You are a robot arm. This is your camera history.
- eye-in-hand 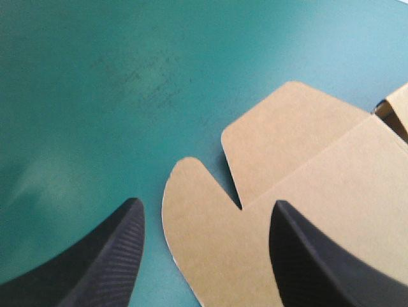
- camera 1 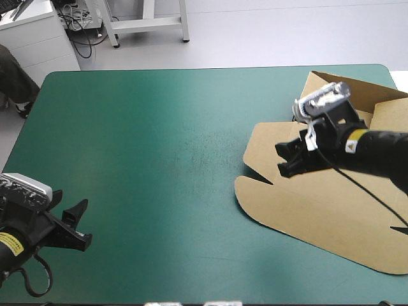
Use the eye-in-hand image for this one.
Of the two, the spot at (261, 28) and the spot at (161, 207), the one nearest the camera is the spot at (161, 207).
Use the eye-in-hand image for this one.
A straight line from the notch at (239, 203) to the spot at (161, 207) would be 10 centimetres long.
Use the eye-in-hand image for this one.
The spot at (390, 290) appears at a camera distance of 7 centimetres.
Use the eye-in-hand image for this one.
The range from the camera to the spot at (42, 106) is 47 centimetres.
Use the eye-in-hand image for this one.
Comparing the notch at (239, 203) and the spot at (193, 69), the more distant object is the spot at (193, 69).
